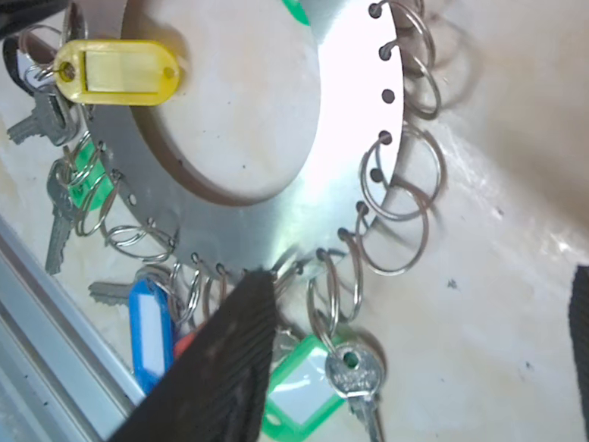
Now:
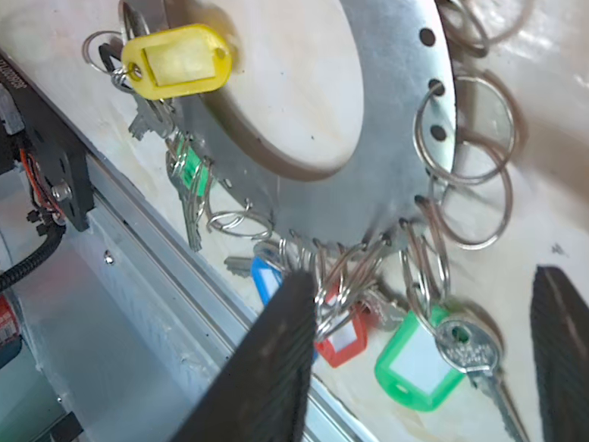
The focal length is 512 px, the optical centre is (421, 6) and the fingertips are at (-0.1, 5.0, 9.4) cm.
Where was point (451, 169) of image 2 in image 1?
[381, 207]
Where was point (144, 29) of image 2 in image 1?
[84, 33]
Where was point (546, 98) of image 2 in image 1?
[469, 159]
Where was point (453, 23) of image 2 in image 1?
[408, 90]
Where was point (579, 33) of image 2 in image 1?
[502, 115]
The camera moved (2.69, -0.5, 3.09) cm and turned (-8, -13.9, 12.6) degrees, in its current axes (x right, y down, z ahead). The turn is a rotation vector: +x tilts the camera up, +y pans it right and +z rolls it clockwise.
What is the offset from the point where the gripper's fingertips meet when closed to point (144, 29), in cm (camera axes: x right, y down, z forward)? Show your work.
Match in image 1: (84, 33)
Lens distortion: small
Corrected for the turn = (84, 33) rotated by (8, 13.9, -12.6) degrees = (245, 14)
Shift in x = 245 - 144 = 101 px
Pixels from centre = 245 - 421 = -176 px
Depth = (focal length × move right - pixels from centre × move ahead) / shift = (512 × 2.69 - (-176) × 3.09) / 101 = (1377.28 - (-543.84)) / 101 = 1921.12 / 101 = 19.0 cm
Right of the camera = (x - centre x) × depth / focal length = (144 - 421) × 19.0 / 512 = -10.3 cm
Down from the camera = (y - centre y) × depth / focal length = (29 - 6) × 19.0 / 512 = 0.9 cm
Offset = (right, down, depth) - fingertips = (-10.3, 0.9, 19.0) - (-0.1, 5.0, 9.4) = (-10.2, -4.1, 9.6) cm
Between the fingers? no
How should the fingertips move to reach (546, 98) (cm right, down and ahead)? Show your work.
Match in image 1: (469, 159)
Lens distortion: small
Corrected for the turn = (469, 159) rotated by (8, 13.9, -12.6) degrees = (622, 62)
Shift in x = 622 - 546 = 76 px
Pixels from centre = 622 - 421 = 201 px
Depth = (focal length × move right - pixels from centre × move ahead) / shift = (512 × 2.69 - 201 × 3.09) / 76 = (1377.28 - 621.09) / 76 = 756.19 / 76 = 9.9 cm
Right of the camera = (x - centre x) × depth / focal length = (546 - 421) × 9.9 / 512 = 2.4 cm
Down from the camera = (y - centre y) × depth / focal length = (98 - 6) × 9.9 / 512 = 1.8 cm
Offset = (right, down, depth) - fingertips = (2.4, 1.8, 9.9) - (-0.1, 5.0, 9.4) = (2.5, -3.2, 0.5) cm
Between the fingers? no
